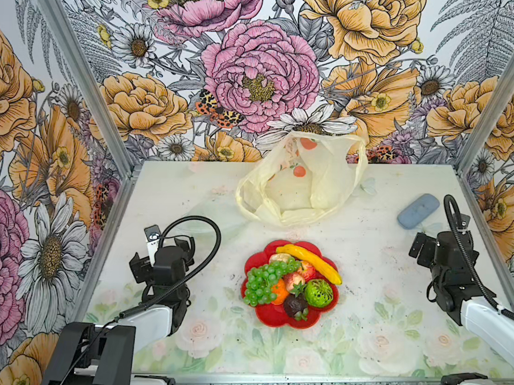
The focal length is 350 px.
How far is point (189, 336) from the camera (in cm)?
87.1
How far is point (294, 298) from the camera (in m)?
0.861
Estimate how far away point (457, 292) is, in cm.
64.0
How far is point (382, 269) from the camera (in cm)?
98.3
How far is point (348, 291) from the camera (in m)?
0.945
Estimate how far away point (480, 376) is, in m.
0.669
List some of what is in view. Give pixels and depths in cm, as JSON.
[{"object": "grey-blue oval case", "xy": [415, 214], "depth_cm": 106.8}]
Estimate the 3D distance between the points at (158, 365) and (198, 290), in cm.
19.9
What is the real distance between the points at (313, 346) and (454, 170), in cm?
82.5
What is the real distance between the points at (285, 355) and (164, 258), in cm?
37.6
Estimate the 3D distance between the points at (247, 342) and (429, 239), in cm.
49.6
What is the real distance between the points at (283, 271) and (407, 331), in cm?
34.5
